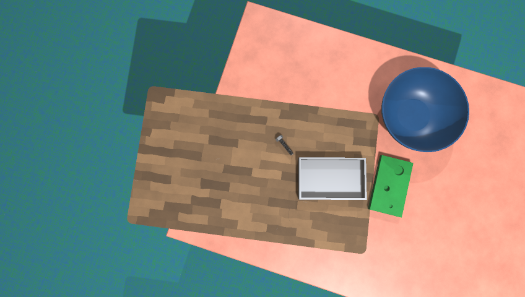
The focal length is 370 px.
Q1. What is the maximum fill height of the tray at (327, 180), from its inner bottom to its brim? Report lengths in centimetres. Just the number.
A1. 2

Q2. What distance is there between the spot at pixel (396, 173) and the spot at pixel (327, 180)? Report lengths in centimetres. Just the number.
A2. 15

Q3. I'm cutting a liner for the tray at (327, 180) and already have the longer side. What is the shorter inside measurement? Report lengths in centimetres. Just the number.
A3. 8

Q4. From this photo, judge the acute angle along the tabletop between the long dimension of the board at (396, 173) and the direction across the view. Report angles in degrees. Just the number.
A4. 76

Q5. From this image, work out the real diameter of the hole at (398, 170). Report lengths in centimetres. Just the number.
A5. 2

